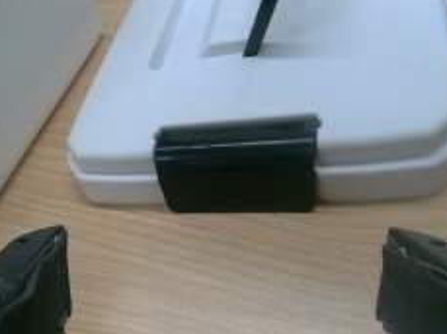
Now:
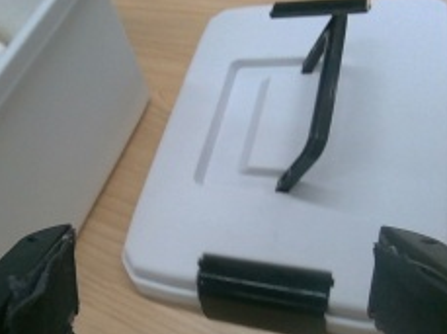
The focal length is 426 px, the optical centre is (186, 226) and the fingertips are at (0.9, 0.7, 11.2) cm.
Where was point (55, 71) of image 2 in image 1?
out of view
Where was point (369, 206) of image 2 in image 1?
[353, 49]
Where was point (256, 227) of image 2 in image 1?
[222, 93]
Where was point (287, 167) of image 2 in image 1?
[250, 30]
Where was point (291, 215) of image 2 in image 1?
[262, 75]
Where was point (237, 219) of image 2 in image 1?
[199, 91]
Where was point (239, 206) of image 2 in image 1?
[201, 79]
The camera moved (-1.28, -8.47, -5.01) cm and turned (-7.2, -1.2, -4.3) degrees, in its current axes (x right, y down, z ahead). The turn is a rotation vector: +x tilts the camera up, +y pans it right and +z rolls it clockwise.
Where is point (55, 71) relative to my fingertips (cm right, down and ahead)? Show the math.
Match in image 1: out of view, so can't triangulate
Estimated depth ≈ 24.0 cm
Right of the camera = (x - centre x) × depth / focal length = (55 - 186) × 24.0 / 426 = -7.4 cm
Down from the camera = (y - centre y) × depth / focal length = (71 - 226) × 24.0 / 426 = -8.7 cm
From the fingertips = (right, down, depth) - fingertips = (-7.4, -8.7, 24.0) - (0.9, 0.7, 11.2) = (-8.3, -9.4, 12.8) cm
If I closed now, would that point be between the fingertips? no
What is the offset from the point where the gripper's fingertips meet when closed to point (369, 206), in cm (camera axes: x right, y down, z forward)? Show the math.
Match in image 1: (353, 49)
Lens distortion: small
Without the rotation = (353, 49) rotated by (7.2, 1.2, 4.3) degrees = (390, -5)
Disparity in y = -5 - 206 = -211 px
Pixels from centre = -5 - 226 = -231 px
Depth = (focal length × move down - pixels from centre × move ahead) / disparity = (426 × (-8.47) - (-231) × (-5.01)) / (-211) = (-3608.22 - 1157.31) / (-211) = -4765.53 / (-211) = 22.6 cm
Right of the camera = (x - centre x) × depth / focal length = (369 - 186) × 22.6 / 426 = 9.7 cm
Down from the camera = (y - centre y) × depth / focal length = (206 - 226) × 22.6 / 426 = -1.1 cm
From the fingertips = (right, down, depth) - fingertips = (9.7, -1.1, 22.6) - (0.9, 0.7, 11.2) = (8.8, -1.8, 11.4) cm
If I closed now, would that point be between the fingertips? no
